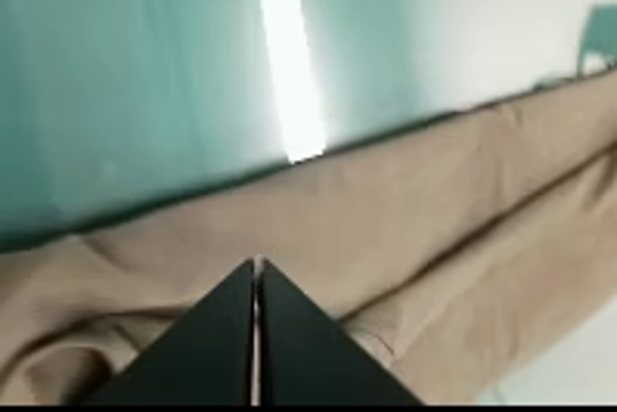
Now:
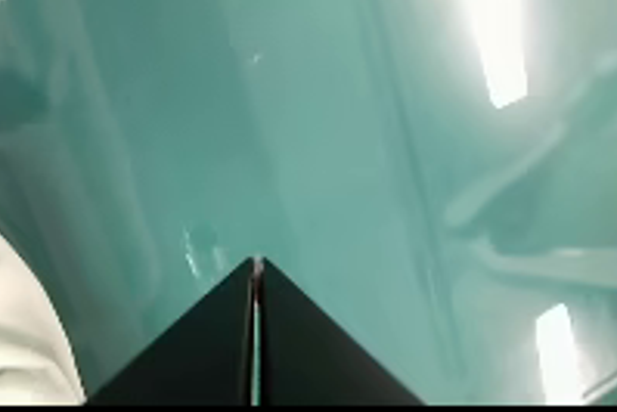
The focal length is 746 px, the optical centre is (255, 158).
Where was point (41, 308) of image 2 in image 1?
out of view
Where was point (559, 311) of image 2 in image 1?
out of view
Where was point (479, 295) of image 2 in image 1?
out of view
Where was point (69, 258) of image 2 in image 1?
out of view
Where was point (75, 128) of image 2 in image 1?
out of view
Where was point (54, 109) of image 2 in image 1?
out of view
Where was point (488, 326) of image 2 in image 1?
out of view
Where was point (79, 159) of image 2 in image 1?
out of view
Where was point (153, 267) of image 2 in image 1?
out of view
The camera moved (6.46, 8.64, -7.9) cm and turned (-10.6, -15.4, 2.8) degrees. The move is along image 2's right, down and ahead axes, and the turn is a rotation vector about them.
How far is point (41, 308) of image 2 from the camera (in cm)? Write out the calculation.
Match in image 1: out of view, so can't triangulate
Depth by eye: about 37.8 cm
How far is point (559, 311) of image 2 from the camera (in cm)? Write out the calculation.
Match in image 1: out of view, so can't triangulate
Depth by eye: about 54.1 cm
